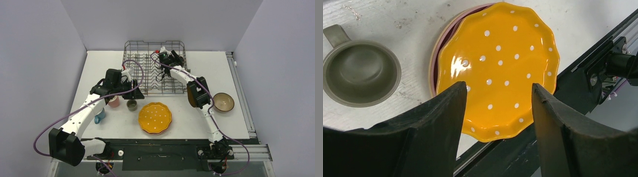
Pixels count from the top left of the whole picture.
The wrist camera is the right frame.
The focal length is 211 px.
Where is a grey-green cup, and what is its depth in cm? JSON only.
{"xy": [360, 72], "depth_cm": 24.0}
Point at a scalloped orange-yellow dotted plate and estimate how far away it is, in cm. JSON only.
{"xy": [498, 65], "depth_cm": 30.2}
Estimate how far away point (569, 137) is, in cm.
6.0
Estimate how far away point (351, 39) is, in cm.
23.6
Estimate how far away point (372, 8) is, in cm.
24.3
